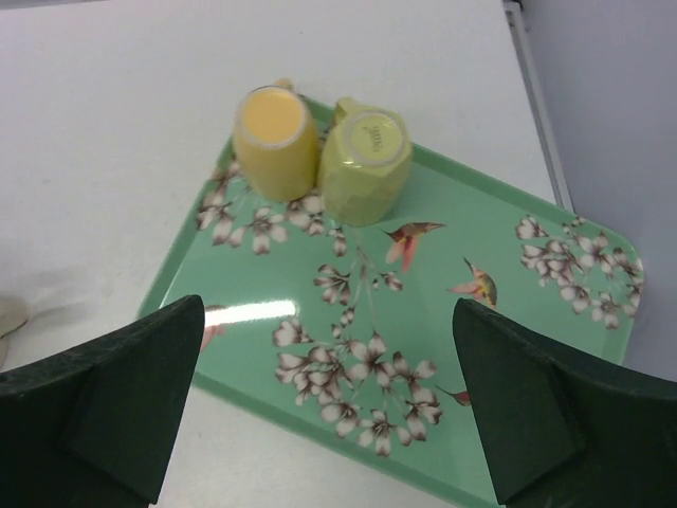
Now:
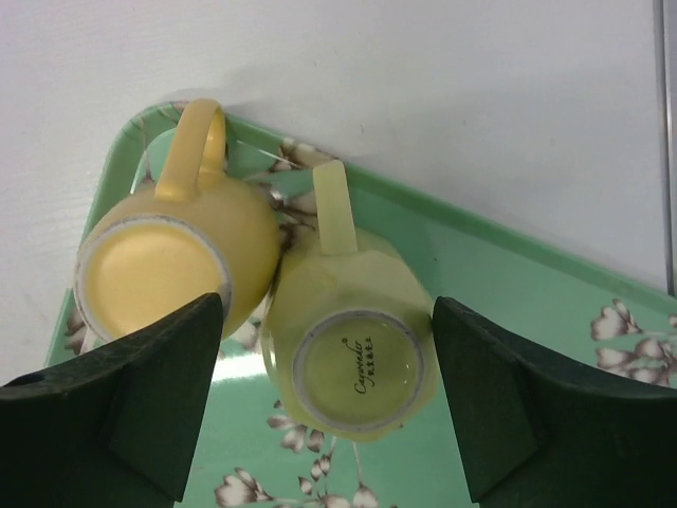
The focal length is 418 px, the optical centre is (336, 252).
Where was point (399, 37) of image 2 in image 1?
[395, 75]
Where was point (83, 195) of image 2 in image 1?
[219, 139]
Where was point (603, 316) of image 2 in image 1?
[522, 224]
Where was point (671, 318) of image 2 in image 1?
[564, 227]
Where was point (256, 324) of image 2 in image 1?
[311, 215]
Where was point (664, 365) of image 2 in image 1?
[566, 258]
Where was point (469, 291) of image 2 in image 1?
[439, 203]
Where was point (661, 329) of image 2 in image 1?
[560, 235]
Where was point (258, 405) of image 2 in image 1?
[308, 269]
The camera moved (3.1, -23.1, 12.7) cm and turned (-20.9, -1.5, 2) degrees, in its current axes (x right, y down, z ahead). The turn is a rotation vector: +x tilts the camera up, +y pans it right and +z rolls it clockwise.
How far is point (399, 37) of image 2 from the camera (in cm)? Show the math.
Match in image 1: (395, 75)
Lens distortion: small
Corrected for the turn = (395, 75) rotated by (20.9, 1.5, -2) degrees = (413, -154)
Shift in y = -154 − 37 = -191 px
Pixels from centre = -154 − 252 = -406 px
Depth = (focal length × move down − pixels from centre × move ahead) / shift = (418 × (-23.1) − (-406) × 12.7) / (-191) = (-9655.8 − (-5156.2)) / (-191) = -4499.6 / (-191) = 23.6 cm
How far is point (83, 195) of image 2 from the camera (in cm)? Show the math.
Match in image 1: (219, 139)
Lens distortion: small
Corrected for the turn = (219, 139) rotated by (20.9, 1.5, -2) degrees = (202, -45)
Shift in y = -45 − 195 = -240 px
Pixels from centre = -45 − 252 = -297 px
Depth = (focal length × move down − pixels from centre × move ahead) / shift = (418 × (-23.1) − (-297) × 12.7) / (-240) = (-9655.8 − (-3771.9)) / (-240) = -5883.9 / (-240) = 24.5 cm
